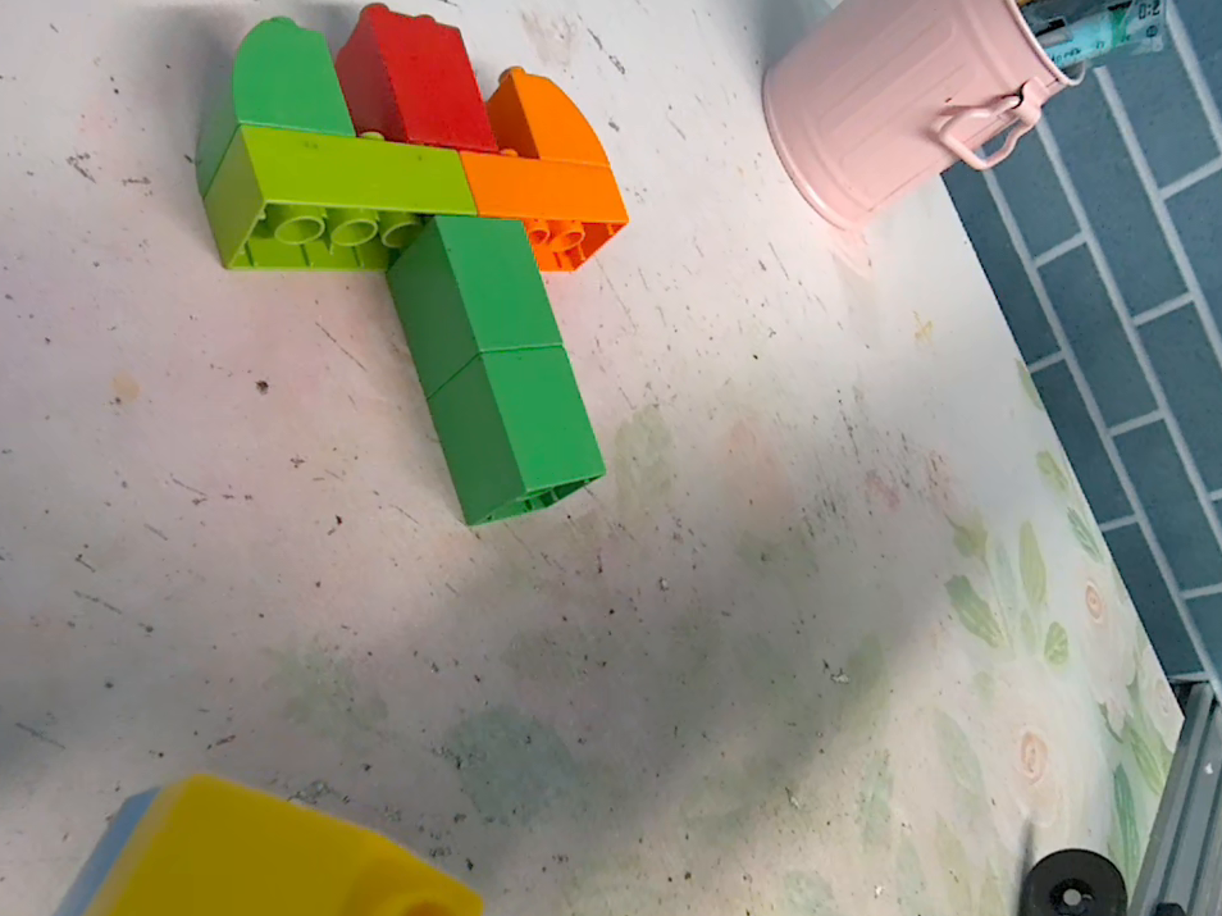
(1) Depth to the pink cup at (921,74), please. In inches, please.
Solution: The pink cup at (921,74) sits about 15.2 inches away.
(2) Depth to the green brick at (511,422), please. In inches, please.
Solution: The green brick at (511,422) sits about 9.5 inches away.
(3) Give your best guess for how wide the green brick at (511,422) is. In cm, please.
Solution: Around 4.3 centimetres across.
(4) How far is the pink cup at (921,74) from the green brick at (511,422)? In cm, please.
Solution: It's about 27.6 centimetres.
